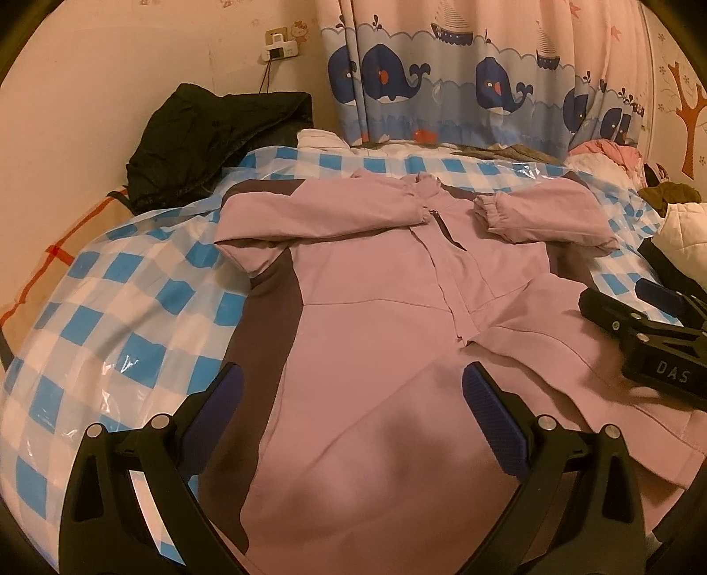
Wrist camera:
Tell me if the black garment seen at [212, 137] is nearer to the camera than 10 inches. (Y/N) N
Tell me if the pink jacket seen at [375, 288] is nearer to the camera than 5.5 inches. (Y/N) N
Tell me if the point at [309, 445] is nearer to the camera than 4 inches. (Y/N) N
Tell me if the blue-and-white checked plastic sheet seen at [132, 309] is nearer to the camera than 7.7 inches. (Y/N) N
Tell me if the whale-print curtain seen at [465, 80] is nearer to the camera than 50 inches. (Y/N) Y
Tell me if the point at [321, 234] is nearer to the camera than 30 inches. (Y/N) Y
